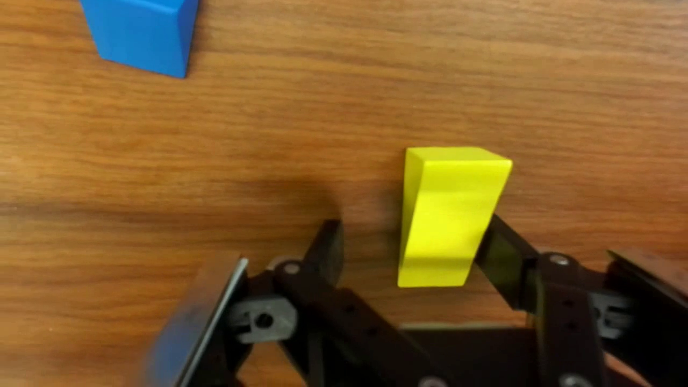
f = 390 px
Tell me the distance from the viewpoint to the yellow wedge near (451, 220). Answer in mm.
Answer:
151 millimetres
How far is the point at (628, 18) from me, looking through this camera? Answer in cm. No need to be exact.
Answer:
16 centimetres
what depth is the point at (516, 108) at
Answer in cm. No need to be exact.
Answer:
17 centimetres
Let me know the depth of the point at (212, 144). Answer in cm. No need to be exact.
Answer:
16 centimetres
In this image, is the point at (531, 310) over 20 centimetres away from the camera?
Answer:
No
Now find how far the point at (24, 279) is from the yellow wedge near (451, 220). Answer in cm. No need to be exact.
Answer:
19 centimetres
